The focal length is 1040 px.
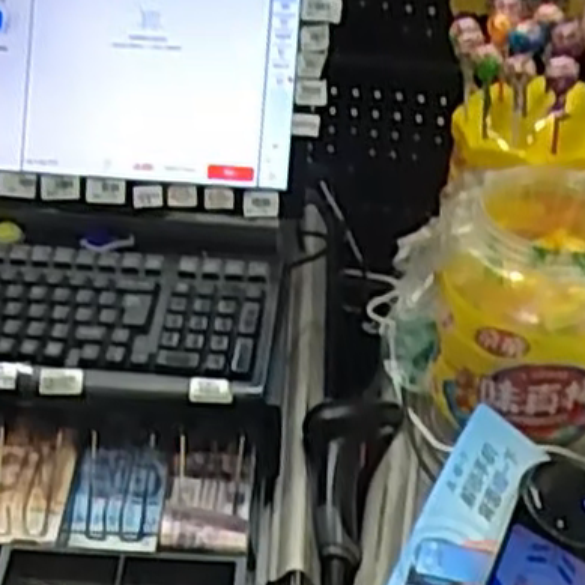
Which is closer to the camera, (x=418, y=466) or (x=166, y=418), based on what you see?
(x=166, y=418)

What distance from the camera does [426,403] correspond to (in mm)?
922

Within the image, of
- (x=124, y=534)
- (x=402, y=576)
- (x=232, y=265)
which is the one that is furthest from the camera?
(x=232, y=265)

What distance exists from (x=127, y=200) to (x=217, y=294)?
112mm

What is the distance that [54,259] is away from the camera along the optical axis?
871 mm

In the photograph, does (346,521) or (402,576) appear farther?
(346,521)

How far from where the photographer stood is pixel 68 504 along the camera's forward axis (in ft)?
2.635

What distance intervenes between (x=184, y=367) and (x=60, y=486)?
14.2 cm

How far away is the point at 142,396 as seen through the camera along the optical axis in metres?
0.781

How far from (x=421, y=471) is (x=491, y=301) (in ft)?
0.595

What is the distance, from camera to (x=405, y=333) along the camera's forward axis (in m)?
0.955

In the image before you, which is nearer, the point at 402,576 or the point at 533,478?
the point at 402,576

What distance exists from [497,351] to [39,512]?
1.221 ft

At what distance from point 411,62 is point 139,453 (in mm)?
596

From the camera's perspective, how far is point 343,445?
84.1 centimetres

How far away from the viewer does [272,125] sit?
2.788ft

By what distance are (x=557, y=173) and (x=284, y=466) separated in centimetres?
31.9

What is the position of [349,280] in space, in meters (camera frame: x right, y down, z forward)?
(0.064, -0.013, 1.170)

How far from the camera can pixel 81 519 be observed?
2.606 feet

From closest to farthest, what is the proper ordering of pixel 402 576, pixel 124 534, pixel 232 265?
1. pixel 402 576
2. pixel 124 534
3. pixel 232 265

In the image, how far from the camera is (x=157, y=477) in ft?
2.694

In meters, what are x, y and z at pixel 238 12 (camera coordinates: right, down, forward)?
(-0.046, -0.238, 0.888)

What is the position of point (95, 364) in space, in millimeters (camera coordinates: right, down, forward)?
(-151, 55, 788)
